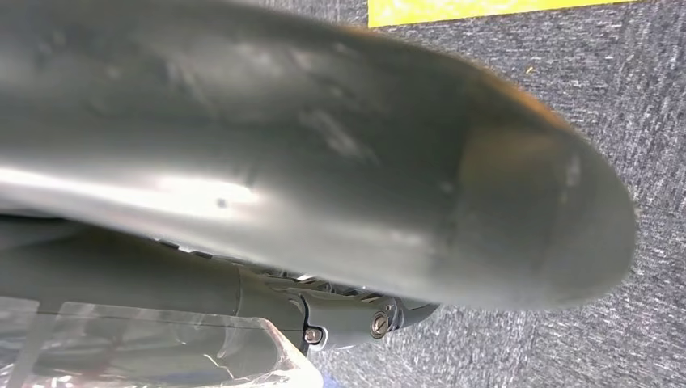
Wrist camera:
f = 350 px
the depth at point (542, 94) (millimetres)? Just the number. 570
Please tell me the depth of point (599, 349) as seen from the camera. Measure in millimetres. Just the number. 581
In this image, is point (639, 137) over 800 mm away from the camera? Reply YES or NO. NO
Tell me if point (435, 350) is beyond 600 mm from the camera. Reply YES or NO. YES
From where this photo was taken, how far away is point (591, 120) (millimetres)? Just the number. 531
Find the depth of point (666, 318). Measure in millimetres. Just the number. 514
